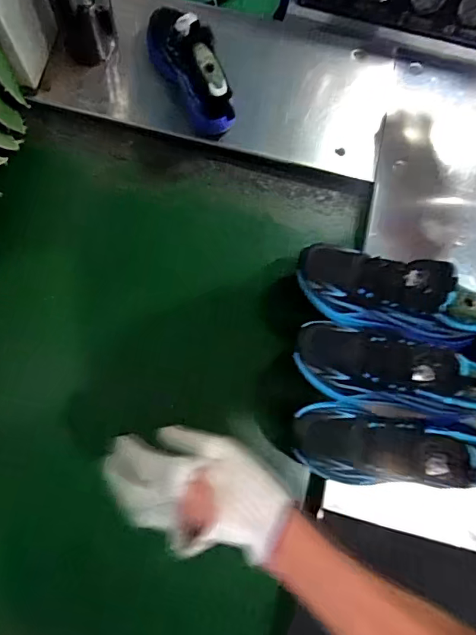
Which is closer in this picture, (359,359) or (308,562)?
(308,562)

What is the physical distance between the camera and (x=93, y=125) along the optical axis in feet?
2.19

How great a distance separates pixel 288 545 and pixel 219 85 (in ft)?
1.72

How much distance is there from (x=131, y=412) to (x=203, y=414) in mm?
100

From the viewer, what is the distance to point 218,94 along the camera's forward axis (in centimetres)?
58.3

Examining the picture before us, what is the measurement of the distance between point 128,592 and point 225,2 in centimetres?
163.7

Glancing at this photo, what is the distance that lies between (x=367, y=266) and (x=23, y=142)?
51.4 cm

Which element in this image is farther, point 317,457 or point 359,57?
point 359,57

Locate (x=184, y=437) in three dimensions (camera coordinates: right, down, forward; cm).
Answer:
(-6.2, 11.7, 49.5)

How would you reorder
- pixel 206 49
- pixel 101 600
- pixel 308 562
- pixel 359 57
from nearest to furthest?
pixel 308 562
pixel 206 49
pixel 101 600
pixel 359 57

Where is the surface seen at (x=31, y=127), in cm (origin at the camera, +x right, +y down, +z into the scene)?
(-32.0, -29.3, 64.0)

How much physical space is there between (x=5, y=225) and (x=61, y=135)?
6.42 inches

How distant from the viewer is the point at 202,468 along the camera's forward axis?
0.45m

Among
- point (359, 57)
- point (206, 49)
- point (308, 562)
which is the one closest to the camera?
point (308, 562)

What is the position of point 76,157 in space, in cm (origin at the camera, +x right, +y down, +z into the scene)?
(-25.4, -25.0, 66.3)

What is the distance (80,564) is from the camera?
0.64 metres

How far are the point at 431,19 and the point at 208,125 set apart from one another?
1.487ft

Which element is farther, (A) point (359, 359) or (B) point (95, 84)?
(B) point (95, 84)

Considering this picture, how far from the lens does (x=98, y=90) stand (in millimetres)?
663

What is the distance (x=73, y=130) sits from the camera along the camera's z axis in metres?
0.66

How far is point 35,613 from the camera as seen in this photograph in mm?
612

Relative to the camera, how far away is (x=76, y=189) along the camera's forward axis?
0.66 meters

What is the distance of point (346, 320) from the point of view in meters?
0.64
